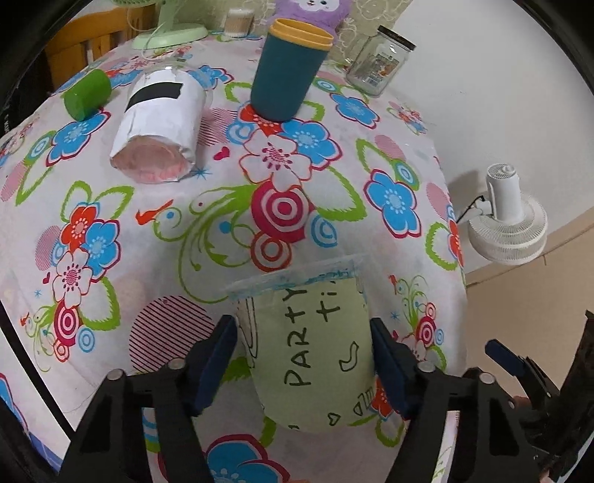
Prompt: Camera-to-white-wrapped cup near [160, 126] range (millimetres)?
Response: 98 millimetres.

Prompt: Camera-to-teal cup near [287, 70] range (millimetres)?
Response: 151 millimetres.

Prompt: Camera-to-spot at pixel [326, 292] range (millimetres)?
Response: 88 millimetres.

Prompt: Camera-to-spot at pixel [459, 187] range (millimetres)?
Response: 623 millimetres.

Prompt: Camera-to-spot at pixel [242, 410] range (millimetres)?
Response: 114 millimetres.

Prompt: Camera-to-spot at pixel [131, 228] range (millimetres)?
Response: 127 millimetres.

